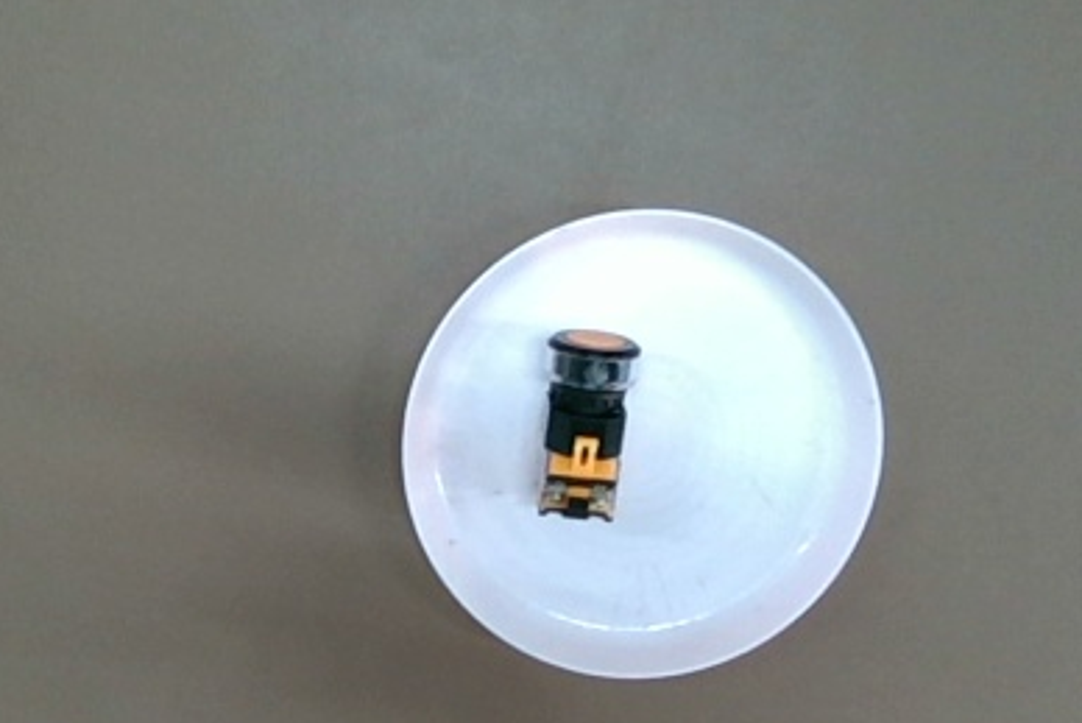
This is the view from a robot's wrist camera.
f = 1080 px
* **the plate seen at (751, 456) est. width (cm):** 18.6
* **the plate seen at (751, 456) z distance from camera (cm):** 43.1
